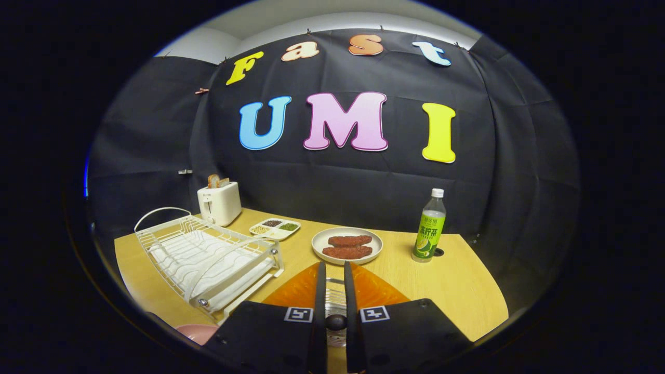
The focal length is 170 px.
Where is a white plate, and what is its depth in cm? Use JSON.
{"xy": [321, 242], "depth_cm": 47.2}
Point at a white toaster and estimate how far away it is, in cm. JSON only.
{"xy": [217, 202], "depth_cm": 50.0}
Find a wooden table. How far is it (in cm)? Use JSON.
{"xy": [457, 291], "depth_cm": 22.6}
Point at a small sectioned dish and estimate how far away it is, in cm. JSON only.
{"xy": [274, 228], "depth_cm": 54.0}
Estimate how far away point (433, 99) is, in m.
0.540
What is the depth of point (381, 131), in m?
0.612
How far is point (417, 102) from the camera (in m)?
0.559
